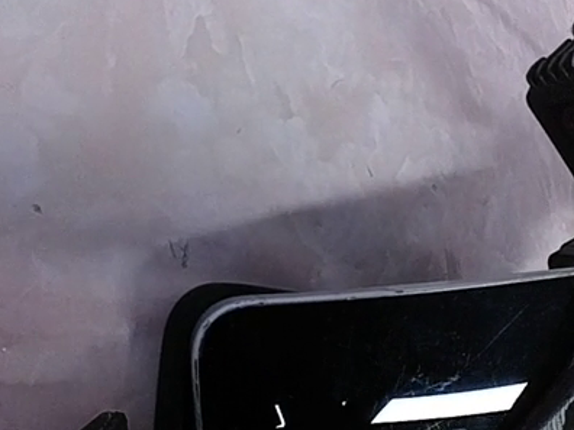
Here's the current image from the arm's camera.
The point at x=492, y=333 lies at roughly 12.4 cm from the camera.
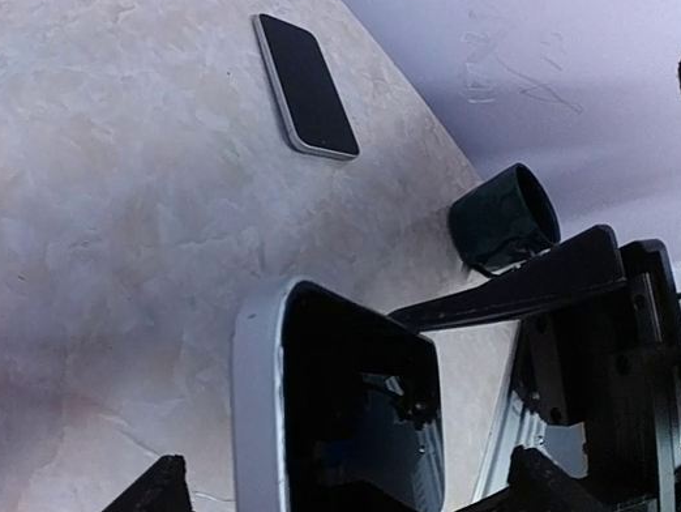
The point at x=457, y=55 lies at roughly 55.7 cm from the camera.
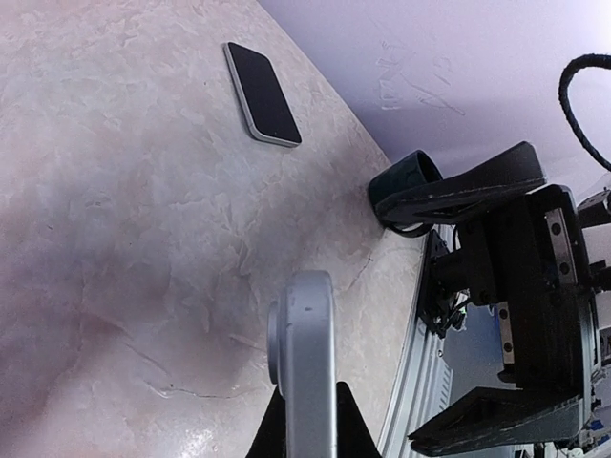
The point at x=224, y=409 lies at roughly 19.3 cm from the camera.
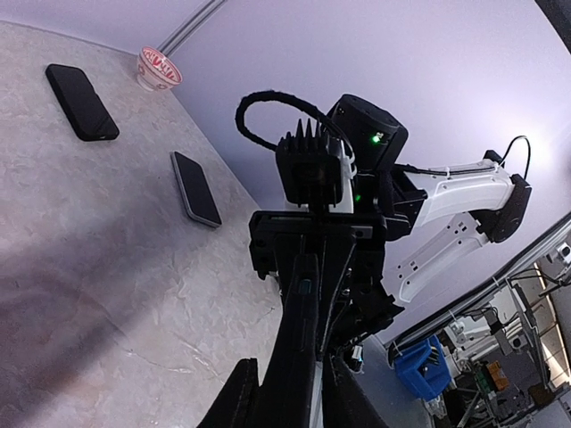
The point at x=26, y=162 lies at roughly 24.0 cm from the camera.
